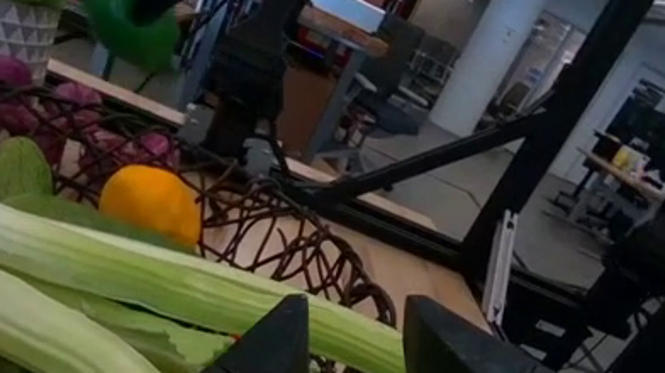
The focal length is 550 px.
Say which is nearer to the lens: the leek at (22, 260) or the point at (603, 333). Reply in plain English.
Answer:
Between the leek at (22, 260) and the point at (603, 333), the one that comes first in depth is the leek at (22, 260).
farther from camera: the point at (494, 268) or the point at (207, 4)? Reply in plain English.
Answer:
Of the point at (494, 268) and the point at (207, 4), the one farther from the camera is the point at (207, 4).
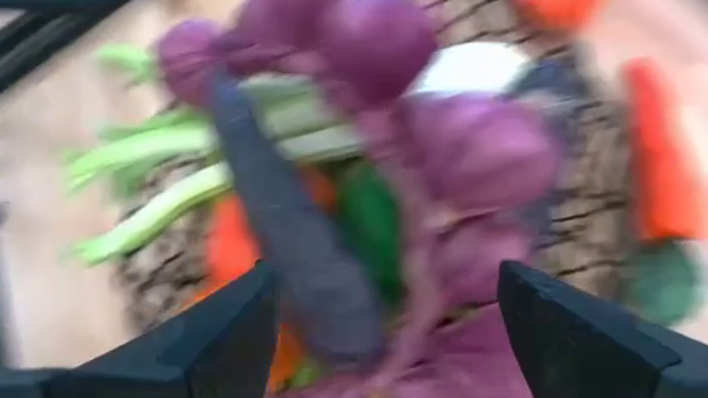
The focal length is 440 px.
Say which is nearer to the lens: the grapes at (466, 159) or the point at (561, 227). Reply in plain English.
Answer:
Between the grapes at (466, 159) and the point at (561, 227), the one that comes first in depth is the grapes at (466, 159).
farther from camera: the point at (363, 284) or the point at (57, 137)? Reply in plain English.
Answer:
Of the point at (363, 284) and the point at (57, 137), the one farther from the camera is the point at (57, 137).
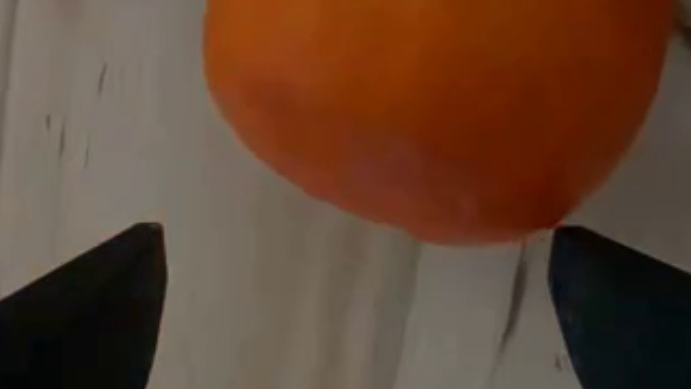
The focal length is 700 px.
Say which is nearer to the lens: the point at (199, 132) or the orange at (439, 14). Reply in plain English.
Answer:
Between the point at (199, 132) and the orange at (439, 14), the one that comes first in depth is the orange at (439, 14).
farther from camera: the point at (253, 333) or the point at (508, 230)? Reply in plain English.
Answer:
Of the point at (253, 333) and the point at (508, 230), the one farther from the camera is the point at (253, 333).
